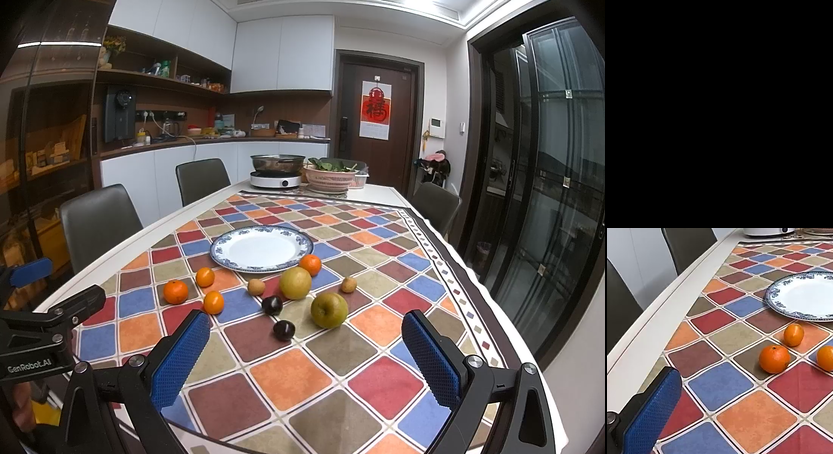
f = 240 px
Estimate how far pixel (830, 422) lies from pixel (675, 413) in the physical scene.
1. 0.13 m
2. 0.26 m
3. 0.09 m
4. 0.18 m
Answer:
4
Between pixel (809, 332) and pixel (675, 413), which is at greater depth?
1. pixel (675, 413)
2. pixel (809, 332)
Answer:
2
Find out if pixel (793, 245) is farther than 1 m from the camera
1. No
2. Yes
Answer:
1
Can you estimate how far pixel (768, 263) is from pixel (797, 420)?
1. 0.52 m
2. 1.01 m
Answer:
1
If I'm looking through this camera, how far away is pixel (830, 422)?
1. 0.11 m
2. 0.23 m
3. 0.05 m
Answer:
2
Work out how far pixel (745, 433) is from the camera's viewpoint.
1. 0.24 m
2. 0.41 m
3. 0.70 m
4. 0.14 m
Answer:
1
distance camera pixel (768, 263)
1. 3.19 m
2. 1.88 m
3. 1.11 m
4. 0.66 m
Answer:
4
